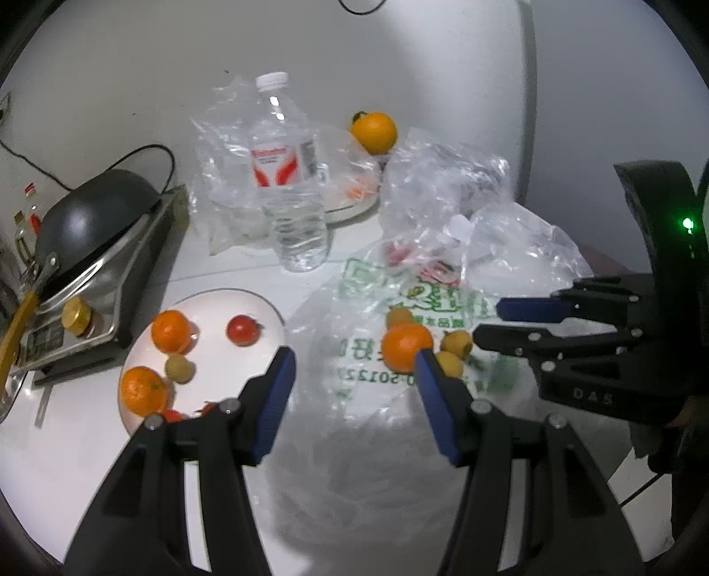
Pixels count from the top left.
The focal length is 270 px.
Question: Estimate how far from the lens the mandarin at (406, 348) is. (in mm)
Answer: Estimated at 189 mm.

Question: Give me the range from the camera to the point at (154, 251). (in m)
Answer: 0.365 m, roughly.

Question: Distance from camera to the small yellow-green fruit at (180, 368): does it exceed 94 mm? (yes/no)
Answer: Yes.

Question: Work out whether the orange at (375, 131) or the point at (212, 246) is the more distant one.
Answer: Farther: the orange at (375, 131)

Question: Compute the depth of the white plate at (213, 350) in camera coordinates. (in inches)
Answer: It's about 9.0 in away.

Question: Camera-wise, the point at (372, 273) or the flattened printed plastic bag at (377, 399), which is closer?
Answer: I'd say the flattened printed plastic bag at (377, 399).

